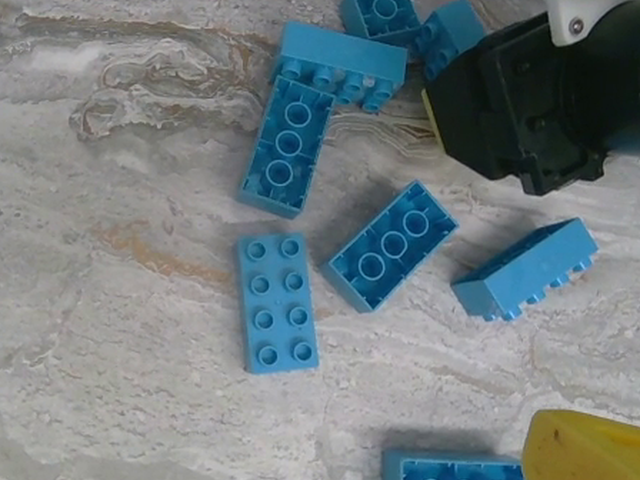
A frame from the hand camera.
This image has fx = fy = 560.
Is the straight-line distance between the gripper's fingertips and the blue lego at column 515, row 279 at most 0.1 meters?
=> no
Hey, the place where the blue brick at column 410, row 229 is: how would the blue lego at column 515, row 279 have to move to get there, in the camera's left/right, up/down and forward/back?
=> 0.046 meters left, then 0.024 meters up, then 0.015 meters forward
